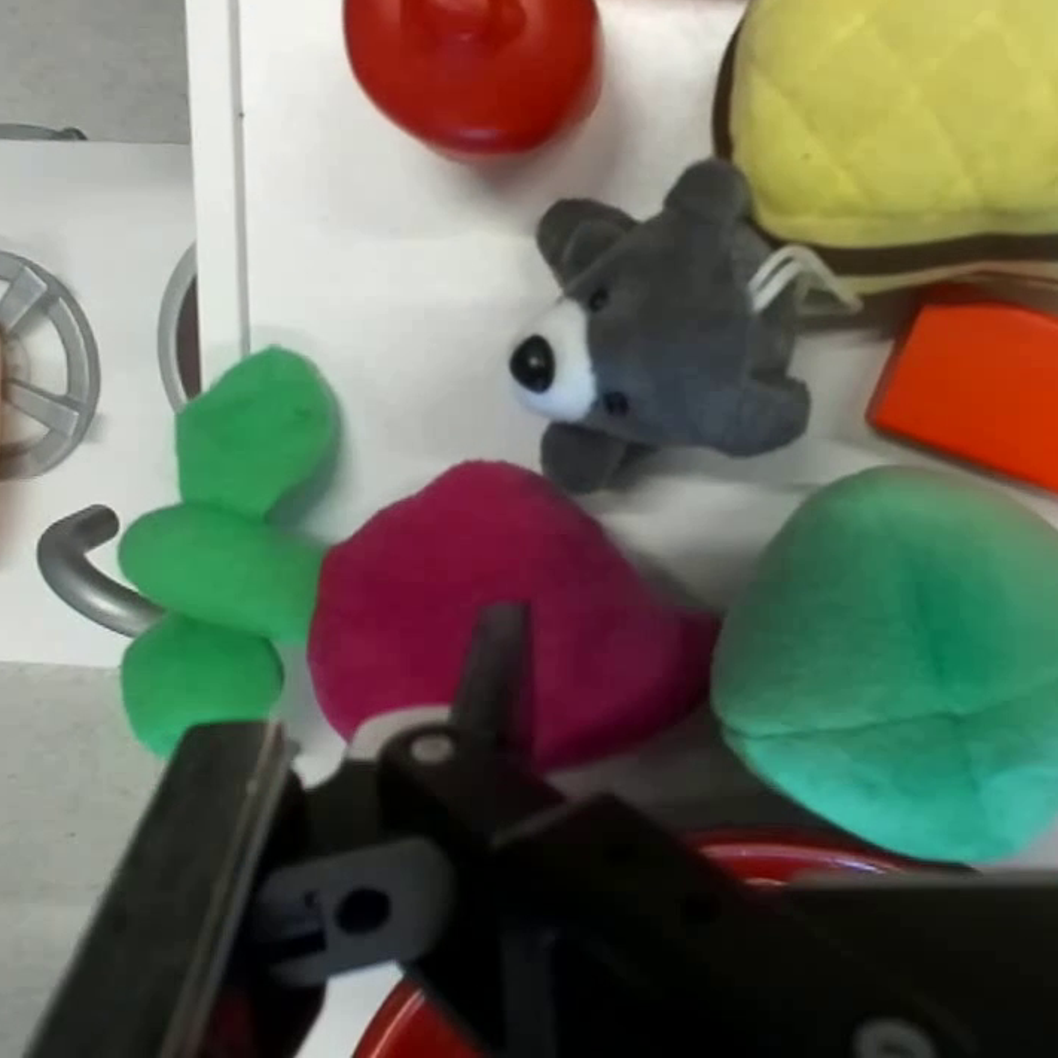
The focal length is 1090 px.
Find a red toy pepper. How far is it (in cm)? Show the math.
Position in the image: (476, 60)
Edge pixels: (351, 74), (601, 74)
Apparent size = 601 - 351 = 250 px
True size ≈ 3.9 cm
Distance from the camera = focal length × true size / apparent size = 1090 × 3.9 / 250 = 17.0 cm
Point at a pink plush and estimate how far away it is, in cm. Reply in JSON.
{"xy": [595, 625], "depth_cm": 18.2}
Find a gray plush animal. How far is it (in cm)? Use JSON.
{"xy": [677, 337], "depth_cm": 16.1}
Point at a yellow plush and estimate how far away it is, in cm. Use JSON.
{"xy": [1026, 113], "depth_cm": 15.4}
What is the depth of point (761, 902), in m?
0.087
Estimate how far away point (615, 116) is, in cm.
20.7
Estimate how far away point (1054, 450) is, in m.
0.196
